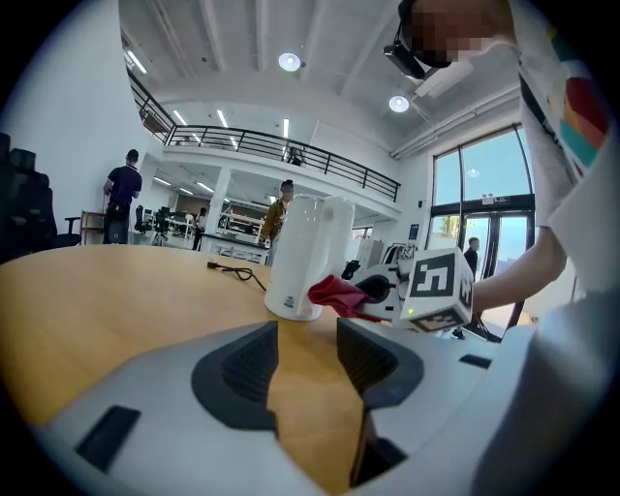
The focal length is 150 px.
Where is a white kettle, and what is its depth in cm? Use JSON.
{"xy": [315, 234], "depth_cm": 28.6}
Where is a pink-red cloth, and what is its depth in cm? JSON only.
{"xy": [336, 294], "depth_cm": 22.7}
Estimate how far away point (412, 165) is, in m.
4.044
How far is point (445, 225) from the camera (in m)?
3.162
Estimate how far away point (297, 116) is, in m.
3.697
